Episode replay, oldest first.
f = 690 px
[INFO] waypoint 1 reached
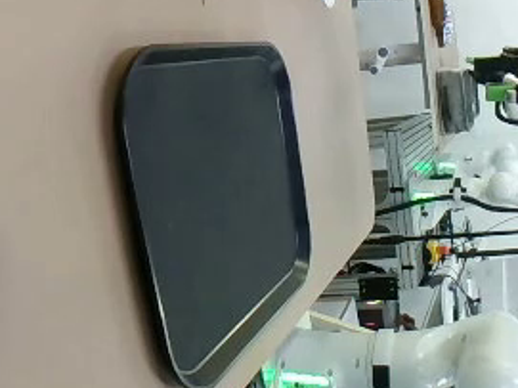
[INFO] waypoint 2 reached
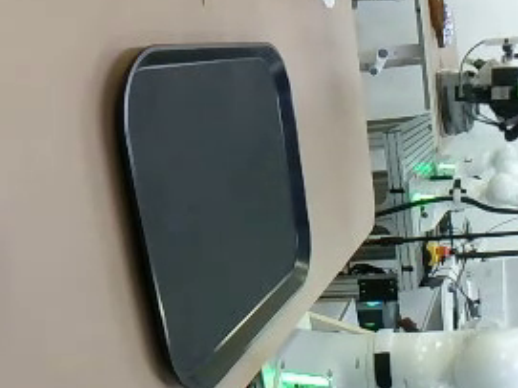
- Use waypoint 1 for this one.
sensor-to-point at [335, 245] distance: 94.2 cm
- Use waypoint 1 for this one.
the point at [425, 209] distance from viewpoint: 250.3 cm
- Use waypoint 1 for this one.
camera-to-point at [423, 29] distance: 227.6 cm
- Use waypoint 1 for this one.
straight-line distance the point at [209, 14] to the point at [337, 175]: 42.4 cm
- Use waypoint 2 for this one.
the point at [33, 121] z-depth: 38.0 cm
